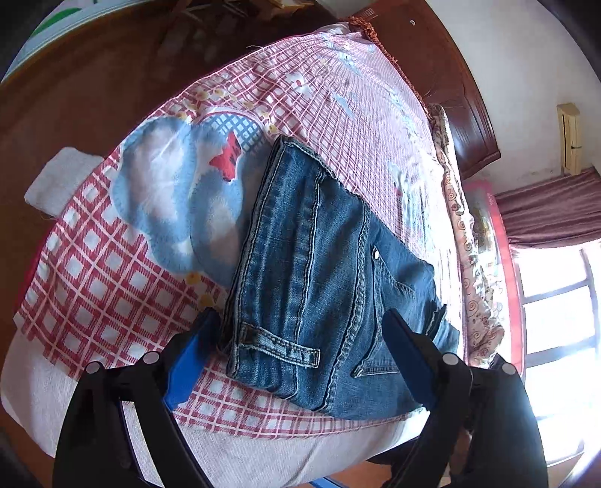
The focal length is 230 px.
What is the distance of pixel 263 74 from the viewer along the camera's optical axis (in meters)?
0.17

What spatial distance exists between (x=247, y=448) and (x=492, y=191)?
241.3cm

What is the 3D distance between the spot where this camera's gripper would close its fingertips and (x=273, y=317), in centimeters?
2.4

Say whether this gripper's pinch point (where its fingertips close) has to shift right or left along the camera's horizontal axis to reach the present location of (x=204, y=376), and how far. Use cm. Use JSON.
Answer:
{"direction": "left", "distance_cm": 4.9}

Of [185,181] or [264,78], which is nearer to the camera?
[185,181]

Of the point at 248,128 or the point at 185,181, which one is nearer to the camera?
the point at 185,181

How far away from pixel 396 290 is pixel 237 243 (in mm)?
184

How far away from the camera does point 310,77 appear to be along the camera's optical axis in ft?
0.83

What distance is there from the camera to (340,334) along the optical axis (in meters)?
0.14

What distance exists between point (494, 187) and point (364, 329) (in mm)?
2842

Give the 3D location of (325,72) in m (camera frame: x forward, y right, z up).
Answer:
(0.299, 0.043, 0.299)

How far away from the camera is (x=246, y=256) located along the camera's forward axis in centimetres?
11.7

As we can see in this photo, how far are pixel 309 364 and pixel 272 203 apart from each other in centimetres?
9.7

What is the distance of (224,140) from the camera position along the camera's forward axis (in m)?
0.13

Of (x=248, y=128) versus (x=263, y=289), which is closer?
(x=263, y=289)

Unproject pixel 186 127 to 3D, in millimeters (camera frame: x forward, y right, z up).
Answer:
(111, -67, 73)

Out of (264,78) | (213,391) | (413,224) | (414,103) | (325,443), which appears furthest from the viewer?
(414,103)

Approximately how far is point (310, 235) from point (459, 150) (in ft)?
7.65

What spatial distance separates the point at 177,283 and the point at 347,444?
0.699ft

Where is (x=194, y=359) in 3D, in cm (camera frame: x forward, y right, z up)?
(7.9, -4.2, -4.3)

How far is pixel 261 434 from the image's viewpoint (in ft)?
0.36

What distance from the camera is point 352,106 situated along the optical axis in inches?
13.24

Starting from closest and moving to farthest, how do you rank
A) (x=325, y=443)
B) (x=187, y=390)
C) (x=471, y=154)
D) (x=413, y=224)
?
(x=187, y=390)
(x=325, y=443)
(x=413, y=224)
(x=471, y=154)

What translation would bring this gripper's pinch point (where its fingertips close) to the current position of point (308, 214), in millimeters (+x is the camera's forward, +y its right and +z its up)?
(23, 6, 60)

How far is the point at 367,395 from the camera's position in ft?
0.54

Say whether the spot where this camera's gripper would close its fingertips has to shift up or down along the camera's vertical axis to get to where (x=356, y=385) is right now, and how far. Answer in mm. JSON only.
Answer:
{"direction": "down", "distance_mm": 69}

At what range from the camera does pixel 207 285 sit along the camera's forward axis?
11.2 cm
